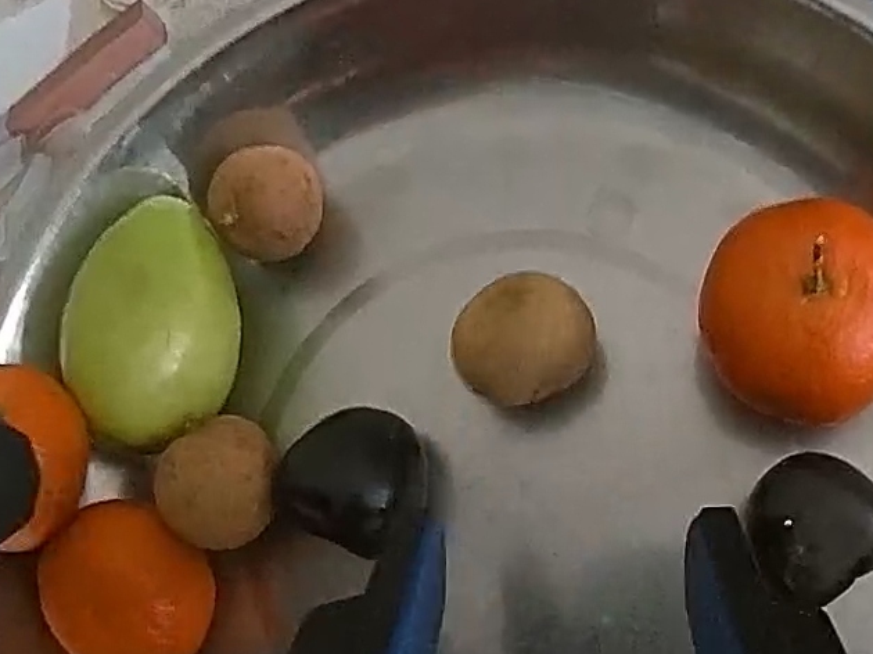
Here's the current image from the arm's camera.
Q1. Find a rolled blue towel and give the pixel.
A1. Not found

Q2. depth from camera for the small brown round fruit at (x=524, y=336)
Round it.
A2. 0.15 meters

